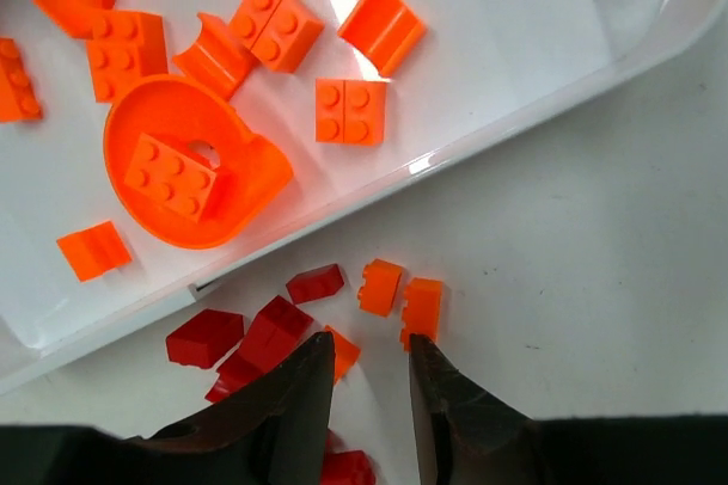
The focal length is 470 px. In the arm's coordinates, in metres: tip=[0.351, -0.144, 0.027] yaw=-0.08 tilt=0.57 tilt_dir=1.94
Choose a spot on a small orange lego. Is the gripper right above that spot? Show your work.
Small orange lego: pixel (93, 251)
Where the gripper would land: (378, 327)
Gap right in the image ~ -0.093 m
Gap up in the image ~ 0.027 m
Image right, in the arm's axes = (cos(yaw), sin(yaw)) = (cos(-0.08), sin(-0.08)) = (0.997, -0.080)
Image up, in the arm's axes = (-sin(yaw), cos(yaw)) = (0.080, 0.997)
Move = gap right * image right + gap up * image up = -0.093 * (0.997, -0.080) + 0.027 * (0.080, 0.997) = (-0.091, 0.034) m
Target = tip + move = (0.351, -0.144) + (-0.091, 0.034) = (0.260, -0.110) m
Distance to move = sqrt((-0.091)**2 + 0.034**2) = 0.097 m
Lined up (within 0.02 m)? 0.097 >= 0.02, so no
